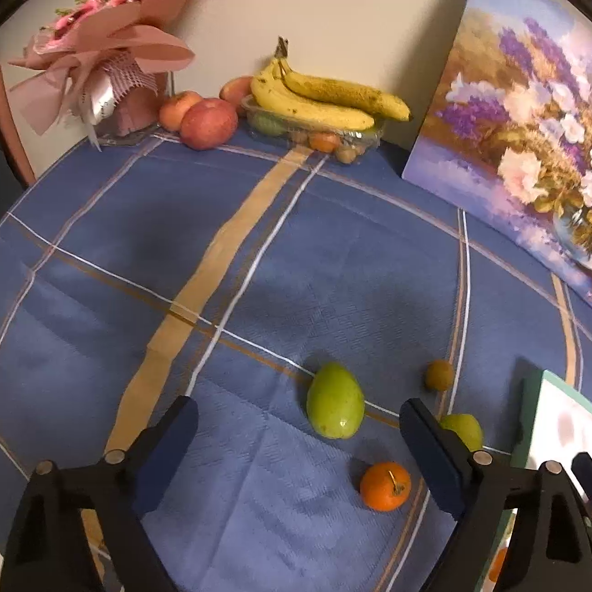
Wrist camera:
Does the large green fruit near (336, 405) stretch wider than 0.75 in? True or false?
True.
